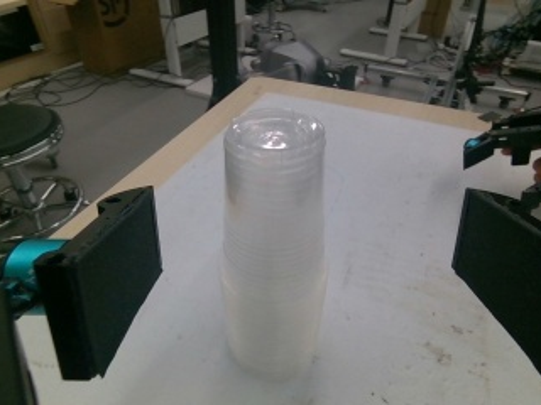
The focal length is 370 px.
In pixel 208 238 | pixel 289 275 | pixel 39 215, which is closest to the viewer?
pixel 289 275

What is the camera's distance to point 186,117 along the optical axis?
2001 mm

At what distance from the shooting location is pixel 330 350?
0.285m

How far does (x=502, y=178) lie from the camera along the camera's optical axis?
0.471 metres

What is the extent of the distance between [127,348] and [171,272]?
78 mm

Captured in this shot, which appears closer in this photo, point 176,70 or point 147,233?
point 147,233

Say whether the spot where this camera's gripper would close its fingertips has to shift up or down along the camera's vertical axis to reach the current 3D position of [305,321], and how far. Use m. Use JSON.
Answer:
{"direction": "down", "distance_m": 0.067}

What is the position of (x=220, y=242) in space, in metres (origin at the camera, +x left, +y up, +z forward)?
(0.051, -0.041, 0.376)

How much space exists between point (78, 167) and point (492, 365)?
66.56 inches

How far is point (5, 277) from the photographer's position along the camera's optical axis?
0.073 m

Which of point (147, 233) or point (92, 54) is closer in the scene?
point (147, 233)

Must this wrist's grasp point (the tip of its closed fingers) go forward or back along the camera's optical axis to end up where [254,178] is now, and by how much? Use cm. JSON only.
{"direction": "forward", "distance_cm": 5.5}

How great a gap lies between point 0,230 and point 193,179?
1082mm

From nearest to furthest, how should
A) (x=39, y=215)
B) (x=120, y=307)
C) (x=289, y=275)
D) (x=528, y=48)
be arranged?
(x=120, y=307) < (x=289, y=275) < (x=39, y=215) < (x=528, y=48)

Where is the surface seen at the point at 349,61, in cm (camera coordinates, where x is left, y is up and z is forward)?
(-57.3, 102.8, 265.9)

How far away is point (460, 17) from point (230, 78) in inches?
94.70

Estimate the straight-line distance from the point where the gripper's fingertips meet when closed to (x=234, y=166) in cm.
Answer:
6.9

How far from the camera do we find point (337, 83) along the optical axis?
201.8 centimetres

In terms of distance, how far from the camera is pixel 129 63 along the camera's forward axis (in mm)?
2457

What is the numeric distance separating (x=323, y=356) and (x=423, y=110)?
1.749ft

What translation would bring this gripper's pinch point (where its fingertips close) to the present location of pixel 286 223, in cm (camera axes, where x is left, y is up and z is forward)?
(0.3, -0.3, 6.8)

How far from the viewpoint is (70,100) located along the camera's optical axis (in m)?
2.153

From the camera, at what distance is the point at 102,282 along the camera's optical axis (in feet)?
0.241

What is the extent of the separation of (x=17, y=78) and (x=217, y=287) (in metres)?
2.516

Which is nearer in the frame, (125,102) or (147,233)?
(147,233)

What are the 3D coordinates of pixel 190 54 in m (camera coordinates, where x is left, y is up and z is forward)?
(0.582, 1.075, 2.664)

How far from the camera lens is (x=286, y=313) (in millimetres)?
215
